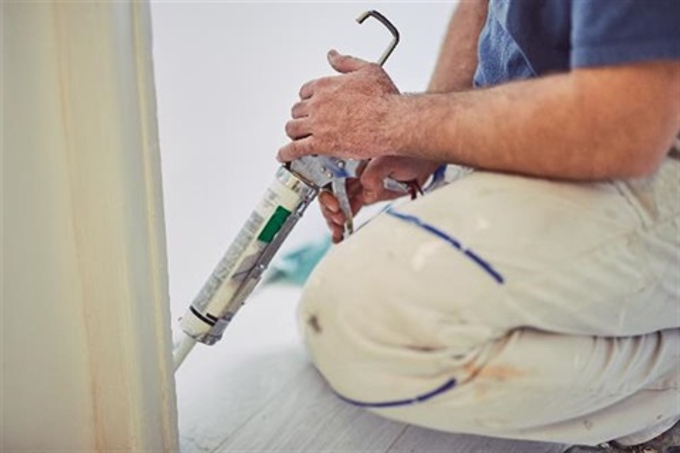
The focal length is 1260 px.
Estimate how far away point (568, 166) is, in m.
1.106
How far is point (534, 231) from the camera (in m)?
1.108
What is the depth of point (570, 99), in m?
1.079
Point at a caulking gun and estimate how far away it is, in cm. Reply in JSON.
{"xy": [268, 235], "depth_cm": 136.9}
